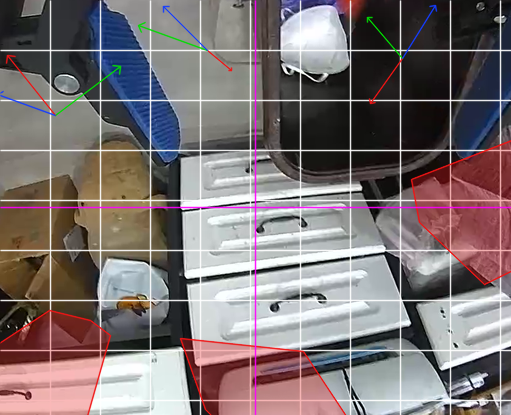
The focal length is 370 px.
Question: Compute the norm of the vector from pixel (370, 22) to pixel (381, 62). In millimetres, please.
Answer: 72 millimeters

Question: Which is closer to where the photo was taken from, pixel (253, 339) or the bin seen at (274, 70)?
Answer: the bin seen at (274, 70)

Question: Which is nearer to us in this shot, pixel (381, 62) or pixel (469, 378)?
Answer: pixel (381, 62)

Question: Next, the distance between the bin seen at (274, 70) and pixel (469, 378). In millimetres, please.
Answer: 686 millimeters

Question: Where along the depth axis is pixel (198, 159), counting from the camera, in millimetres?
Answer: 942 millimeters

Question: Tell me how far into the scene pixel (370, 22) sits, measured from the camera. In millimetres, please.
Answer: 495 millimeters

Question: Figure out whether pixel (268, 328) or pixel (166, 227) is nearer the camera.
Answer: pixel (268, 328)

